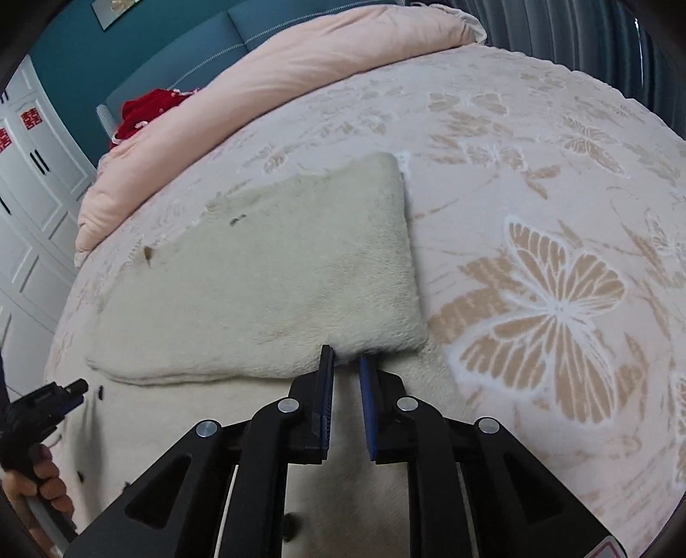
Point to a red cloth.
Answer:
(145,111)

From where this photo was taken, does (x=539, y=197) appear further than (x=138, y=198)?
No

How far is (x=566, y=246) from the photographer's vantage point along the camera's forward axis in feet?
0.436

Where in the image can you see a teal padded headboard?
[172, 65]

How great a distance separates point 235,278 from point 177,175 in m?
0.620

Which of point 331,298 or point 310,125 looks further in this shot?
point 310,125

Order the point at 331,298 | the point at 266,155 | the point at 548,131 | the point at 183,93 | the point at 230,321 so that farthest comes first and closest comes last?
the point at 183,93, the point at 266,155, the point at 548,131, the point at 230,321, the point at 331,298

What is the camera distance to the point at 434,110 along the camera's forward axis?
0.301 meters

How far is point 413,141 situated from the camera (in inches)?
10.18

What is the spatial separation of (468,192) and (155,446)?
0.313m

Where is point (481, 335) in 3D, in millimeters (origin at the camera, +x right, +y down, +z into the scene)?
(72, 25, 126)

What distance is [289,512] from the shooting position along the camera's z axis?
0.322 ft

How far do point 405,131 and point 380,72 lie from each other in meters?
0.504

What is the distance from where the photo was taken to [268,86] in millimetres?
542

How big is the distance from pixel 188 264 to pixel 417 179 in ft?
0.777

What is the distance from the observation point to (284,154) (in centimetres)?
34.5

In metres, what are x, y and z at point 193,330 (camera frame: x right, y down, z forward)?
(-0.114, 0.031, 0.174)

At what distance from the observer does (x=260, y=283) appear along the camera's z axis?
0.177 meters

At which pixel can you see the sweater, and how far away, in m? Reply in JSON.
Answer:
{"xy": [300, 265], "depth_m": 0.170}

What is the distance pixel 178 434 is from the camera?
136mm
